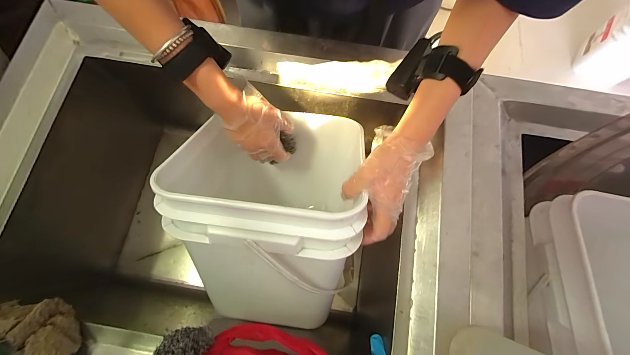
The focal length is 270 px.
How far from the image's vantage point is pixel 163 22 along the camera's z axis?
273 millimetres

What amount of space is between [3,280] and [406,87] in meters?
0.602

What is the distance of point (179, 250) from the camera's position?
0.600 m

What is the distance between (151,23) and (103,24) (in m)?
0.257

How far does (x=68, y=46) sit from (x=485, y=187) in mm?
671

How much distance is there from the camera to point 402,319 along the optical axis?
338mm

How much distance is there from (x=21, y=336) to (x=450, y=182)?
0.535m

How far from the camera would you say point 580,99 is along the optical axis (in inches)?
15.83

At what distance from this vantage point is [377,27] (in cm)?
43.7

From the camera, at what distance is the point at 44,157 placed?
396mm

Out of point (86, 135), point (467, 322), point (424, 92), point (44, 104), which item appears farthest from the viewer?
point (86, 135)

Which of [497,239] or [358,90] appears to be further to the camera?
[358,90]

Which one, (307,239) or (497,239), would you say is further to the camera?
(497,239)

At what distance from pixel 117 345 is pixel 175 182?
0.209m

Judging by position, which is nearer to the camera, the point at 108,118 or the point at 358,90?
the point at 358,90

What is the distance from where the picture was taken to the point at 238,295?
0.401 metres

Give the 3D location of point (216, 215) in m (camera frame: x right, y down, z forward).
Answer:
(-0.107, 0.041, 0.290)

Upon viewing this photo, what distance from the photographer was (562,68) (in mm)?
1400

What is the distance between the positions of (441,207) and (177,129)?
2.085ft

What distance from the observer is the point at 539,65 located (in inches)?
58.37

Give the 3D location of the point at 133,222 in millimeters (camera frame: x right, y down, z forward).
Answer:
(-408, 101, 601)

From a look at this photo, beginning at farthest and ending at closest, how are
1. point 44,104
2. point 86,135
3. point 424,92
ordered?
point 86,135
point 44,104
point 424,92

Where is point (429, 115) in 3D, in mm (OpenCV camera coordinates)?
(122, -66, 285)
